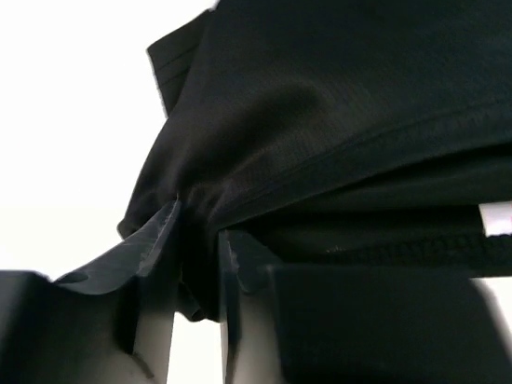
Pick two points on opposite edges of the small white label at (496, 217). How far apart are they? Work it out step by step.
True size ≈ 1.1 cm
Edge pixels: (495, 204), (498, 235)
Size in pixels = √((498 - 495)² + (235 - 204)²) = 31 px
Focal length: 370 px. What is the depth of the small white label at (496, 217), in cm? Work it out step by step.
Depth = focal length · true size / size in pixels = 370 · 1.1 / 31 = 13.1 cm
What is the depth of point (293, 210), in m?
0.129
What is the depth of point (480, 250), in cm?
12.2
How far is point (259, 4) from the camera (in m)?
0.139
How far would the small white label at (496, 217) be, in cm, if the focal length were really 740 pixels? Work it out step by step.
Depth = focal length · true size / size in pixels = 740 · 1.1 / 31 = 26.3 cm
